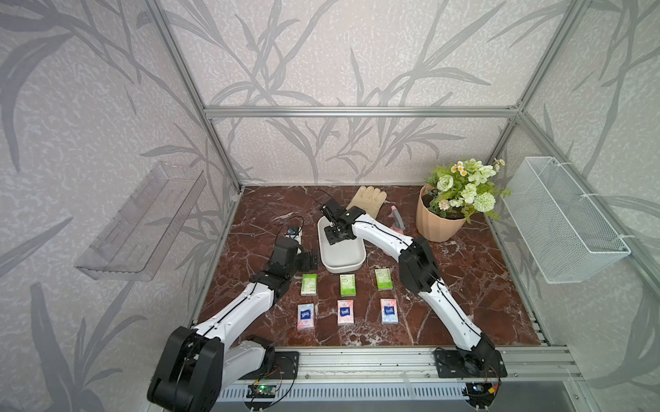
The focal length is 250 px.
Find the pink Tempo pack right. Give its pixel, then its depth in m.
(345, 307), 0.836 m
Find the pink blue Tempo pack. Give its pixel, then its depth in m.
(306, 312), 0.822 m
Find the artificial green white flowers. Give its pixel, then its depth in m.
(446, 189), 0.860 m
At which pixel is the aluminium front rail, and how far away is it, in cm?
(351, 366), 76.1 cm
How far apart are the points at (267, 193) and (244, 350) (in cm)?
74.0
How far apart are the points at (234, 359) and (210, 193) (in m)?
0.726
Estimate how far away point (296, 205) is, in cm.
115.6
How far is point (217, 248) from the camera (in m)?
1.064
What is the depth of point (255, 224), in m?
1.088
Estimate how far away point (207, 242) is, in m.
1.025
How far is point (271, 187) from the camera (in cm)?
123.4
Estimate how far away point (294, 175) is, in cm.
122.5
